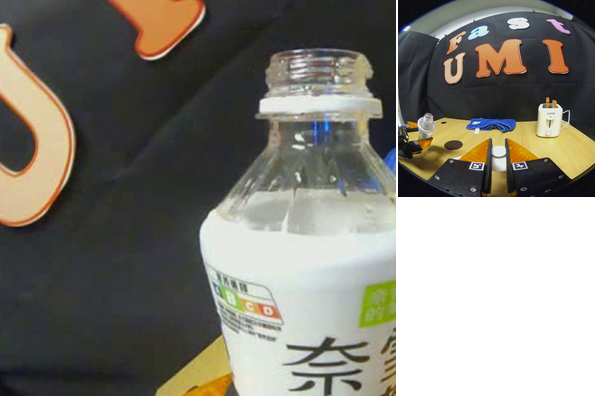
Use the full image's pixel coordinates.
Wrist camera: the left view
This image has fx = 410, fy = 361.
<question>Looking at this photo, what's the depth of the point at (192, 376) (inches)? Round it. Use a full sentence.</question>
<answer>From where the picture was taken, the point at (192, 376) is about 23 in away.</answer>
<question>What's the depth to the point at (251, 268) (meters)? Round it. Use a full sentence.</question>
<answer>Along the camera's viewing axis, the point at (251, 268) is 0.08 m out.</answer>
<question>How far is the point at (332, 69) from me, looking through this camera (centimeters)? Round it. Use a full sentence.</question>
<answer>From where the picture was taken, the point at (332, 69) is about 8 cm away.</answer>
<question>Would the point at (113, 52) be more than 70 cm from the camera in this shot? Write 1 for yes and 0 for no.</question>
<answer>0</answer>
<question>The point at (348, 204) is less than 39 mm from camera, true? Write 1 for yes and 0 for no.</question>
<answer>0</answer>
